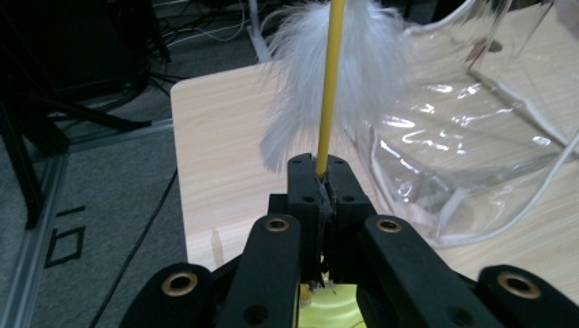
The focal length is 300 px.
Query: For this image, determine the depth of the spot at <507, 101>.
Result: Roughly 42.3 cm.
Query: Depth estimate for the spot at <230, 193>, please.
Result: Somewhere near 34.8 cm.
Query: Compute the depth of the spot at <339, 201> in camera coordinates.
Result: The camera is 8.2 cm from the spot at <339, 201>.
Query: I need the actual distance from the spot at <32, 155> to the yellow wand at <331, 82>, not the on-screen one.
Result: Roughly 157.2 cm.
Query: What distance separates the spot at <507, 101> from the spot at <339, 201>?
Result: Looks like 46.7 cm.
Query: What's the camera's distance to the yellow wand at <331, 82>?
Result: It's about 8.5 cm away.
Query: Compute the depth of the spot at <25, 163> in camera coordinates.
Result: Around 101.6 cm.
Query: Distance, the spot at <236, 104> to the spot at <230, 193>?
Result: Looks like 15.8 cm.
